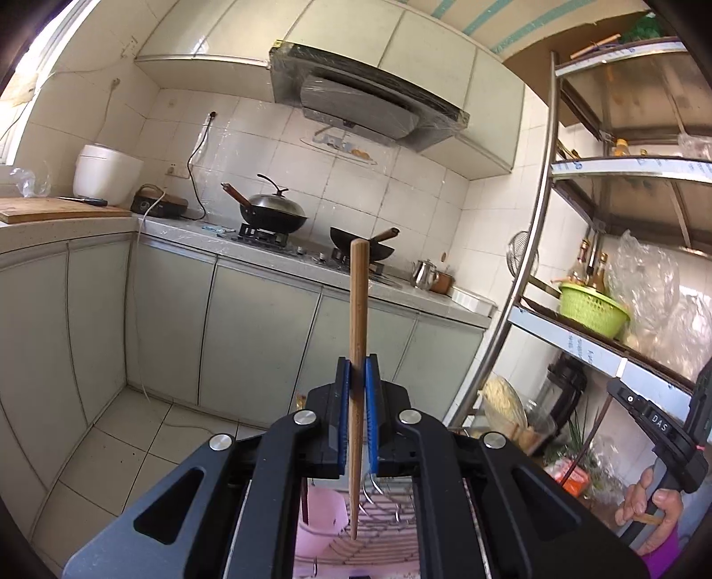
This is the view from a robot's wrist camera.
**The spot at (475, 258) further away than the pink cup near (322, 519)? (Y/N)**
Y.

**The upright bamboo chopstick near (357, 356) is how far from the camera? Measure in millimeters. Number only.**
120

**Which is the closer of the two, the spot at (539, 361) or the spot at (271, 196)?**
spot at (539, 361)

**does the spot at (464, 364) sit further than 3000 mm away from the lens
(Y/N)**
N.

